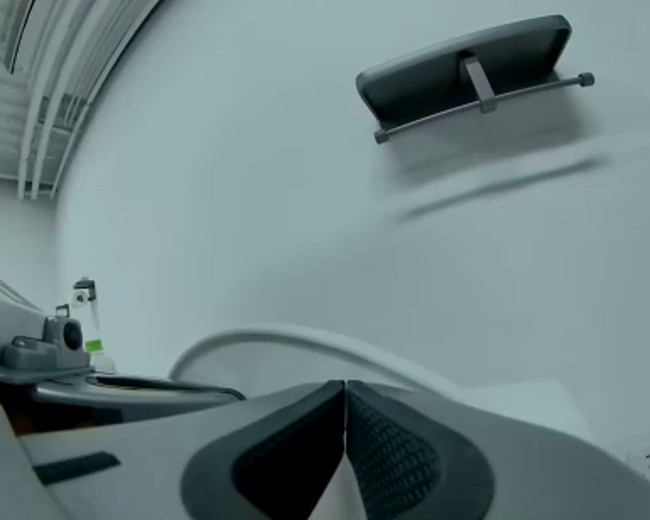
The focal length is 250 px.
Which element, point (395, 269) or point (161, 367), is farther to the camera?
point (161, 367)

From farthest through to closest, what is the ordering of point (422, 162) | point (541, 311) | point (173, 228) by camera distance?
1. point (173, 228)
2. point (422, 162)
3. point (541, 311)

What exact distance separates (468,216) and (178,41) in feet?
3.994

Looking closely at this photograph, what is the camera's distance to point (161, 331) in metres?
0.697

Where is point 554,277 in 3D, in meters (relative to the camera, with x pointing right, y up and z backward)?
(0.284, -0.023, -0.247)

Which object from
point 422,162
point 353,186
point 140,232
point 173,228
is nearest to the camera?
point 422,162

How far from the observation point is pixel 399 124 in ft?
1.127

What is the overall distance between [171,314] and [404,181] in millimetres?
682

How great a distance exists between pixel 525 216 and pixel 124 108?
1.637 meters

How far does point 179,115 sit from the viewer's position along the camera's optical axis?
2.209ft

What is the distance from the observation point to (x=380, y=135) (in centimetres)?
28.6

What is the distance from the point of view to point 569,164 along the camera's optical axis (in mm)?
233

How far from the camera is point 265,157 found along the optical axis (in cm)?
47.8

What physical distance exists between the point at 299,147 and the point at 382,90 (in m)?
0.190

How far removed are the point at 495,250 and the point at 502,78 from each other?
0.780ft

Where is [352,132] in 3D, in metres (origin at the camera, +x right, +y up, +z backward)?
(0.042, 0.206, -0.385)

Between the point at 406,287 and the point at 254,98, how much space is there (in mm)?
506

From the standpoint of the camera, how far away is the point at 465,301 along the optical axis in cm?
30.5

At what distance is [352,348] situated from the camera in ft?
1.258

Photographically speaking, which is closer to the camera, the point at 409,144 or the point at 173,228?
the point at 409,144

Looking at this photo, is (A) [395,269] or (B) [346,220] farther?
(B) [346,220]

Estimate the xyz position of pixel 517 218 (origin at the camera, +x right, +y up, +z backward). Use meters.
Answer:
(0.243, 0.052, -0.271)

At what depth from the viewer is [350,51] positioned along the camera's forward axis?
1.268 feet
